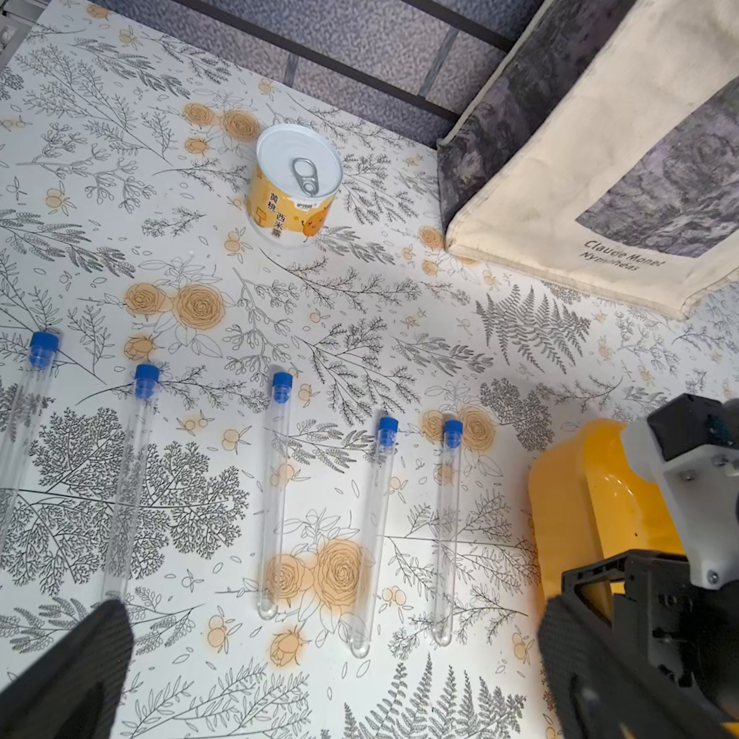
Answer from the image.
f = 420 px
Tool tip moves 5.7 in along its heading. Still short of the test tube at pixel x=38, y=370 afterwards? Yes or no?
yes
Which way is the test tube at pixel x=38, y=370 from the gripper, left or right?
left
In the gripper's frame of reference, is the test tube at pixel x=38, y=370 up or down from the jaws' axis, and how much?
1.6 in down
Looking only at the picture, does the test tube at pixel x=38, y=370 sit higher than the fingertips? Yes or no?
yes
